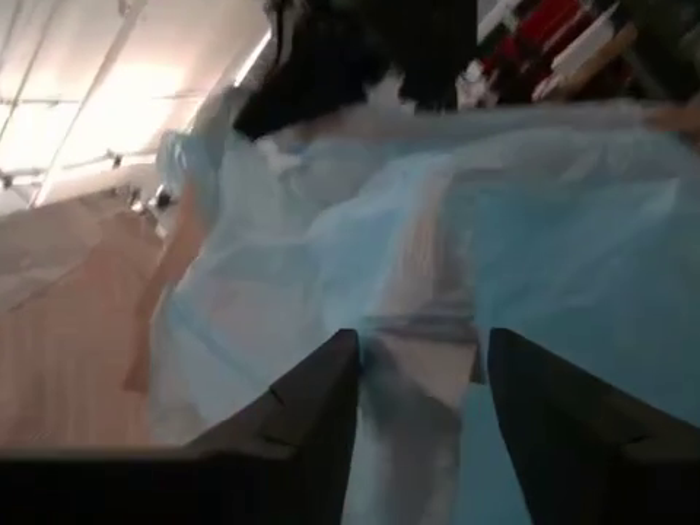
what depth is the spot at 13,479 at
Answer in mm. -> 36
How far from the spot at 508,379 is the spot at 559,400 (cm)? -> 2.0
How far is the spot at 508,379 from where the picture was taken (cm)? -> 9.0
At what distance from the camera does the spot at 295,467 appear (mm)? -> 54
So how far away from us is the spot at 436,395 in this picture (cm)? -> 10.5
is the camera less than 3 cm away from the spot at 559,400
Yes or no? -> no
